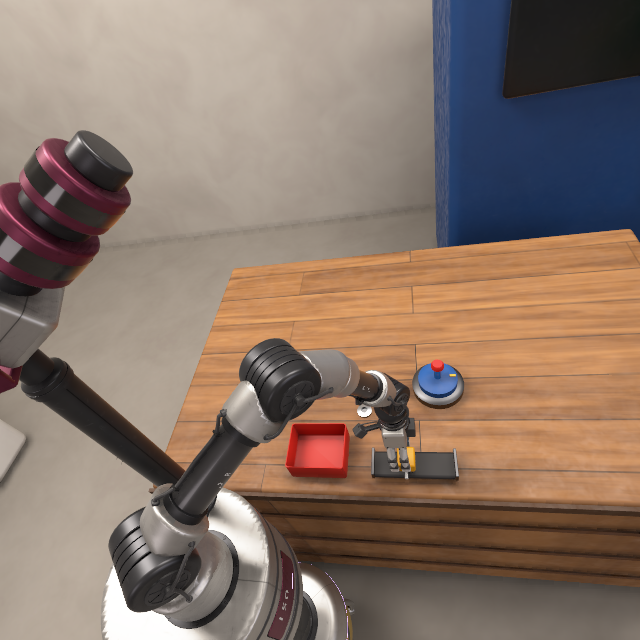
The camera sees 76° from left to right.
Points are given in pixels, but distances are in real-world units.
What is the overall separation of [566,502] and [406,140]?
8.460 feet

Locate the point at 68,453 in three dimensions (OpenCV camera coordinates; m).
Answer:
(-1.500, 0.796, 2.444)

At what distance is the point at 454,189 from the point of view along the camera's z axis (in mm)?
1729

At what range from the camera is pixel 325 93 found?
273.2cm

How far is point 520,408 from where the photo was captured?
45.08 inches

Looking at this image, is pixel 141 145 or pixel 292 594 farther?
pixel 141 145

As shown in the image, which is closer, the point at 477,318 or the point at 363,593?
the point at 477,318

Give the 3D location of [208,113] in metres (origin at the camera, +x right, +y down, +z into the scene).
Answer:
(-0.794, -1.470, 2.917)

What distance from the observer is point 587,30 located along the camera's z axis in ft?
4.081

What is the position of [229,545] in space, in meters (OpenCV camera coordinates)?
(-0.178, 0.442, 0.804)

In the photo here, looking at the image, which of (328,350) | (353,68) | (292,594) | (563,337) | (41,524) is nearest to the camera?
(328,350)

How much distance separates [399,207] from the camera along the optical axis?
331.6cm

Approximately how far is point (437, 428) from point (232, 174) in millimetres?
2758

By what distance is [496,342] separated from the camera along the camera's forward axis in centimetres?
130.6

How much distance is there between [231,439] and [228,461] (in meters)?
0.035

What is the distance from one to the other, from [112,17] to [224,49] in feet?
2.294

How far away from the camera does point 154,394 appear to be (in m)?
2.605

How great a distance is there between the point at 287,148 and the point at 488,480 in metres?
2.704

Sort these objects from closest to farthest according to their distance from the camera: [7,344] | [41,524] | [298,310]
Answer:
[7,344] < [298,310] < [41,524]

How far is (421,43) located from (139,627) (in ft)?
9.709

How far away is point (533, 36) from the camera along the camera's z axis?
127.0cm

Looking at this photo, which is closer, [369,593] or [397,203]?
[369,593]

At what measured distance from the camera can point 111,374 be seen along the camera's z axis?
2811 millimetres
